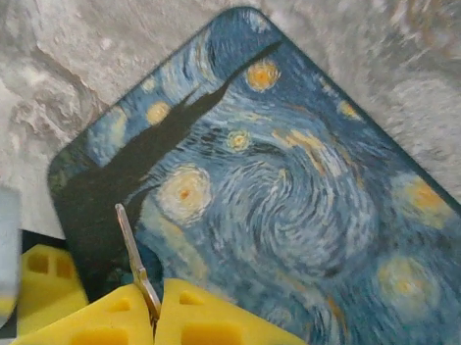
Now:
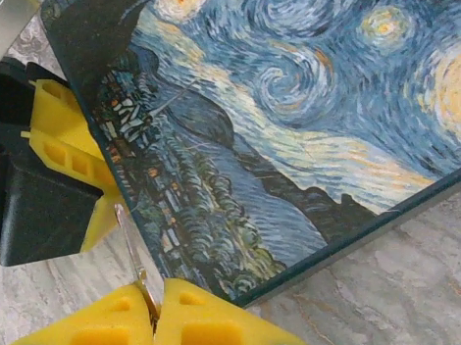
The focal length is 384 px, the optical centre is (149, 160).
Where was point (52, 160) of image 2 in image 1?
hidden
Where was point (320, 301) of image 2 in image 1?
out of view
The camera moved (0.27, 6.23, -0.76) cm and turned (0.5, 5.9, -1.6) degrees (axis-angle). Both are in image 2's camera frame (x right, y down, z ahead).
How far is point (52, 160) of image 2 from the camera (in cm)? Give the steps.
Match in image 1: hidden, so can't triangulate
Estimated depth ~ 14.6 cm
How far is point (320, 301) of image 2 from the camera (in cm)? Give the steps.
Match in image 1: out of view, so can't triangulate
Estimated depth ~ 16.9 cm
